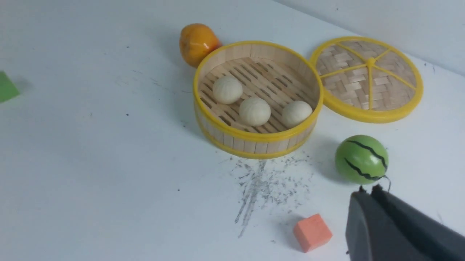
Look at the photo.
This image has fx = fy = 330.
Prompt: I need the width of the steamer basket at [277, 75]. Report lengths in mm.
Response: 209

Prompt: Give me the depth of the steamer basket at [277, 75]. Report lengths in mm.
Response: 624

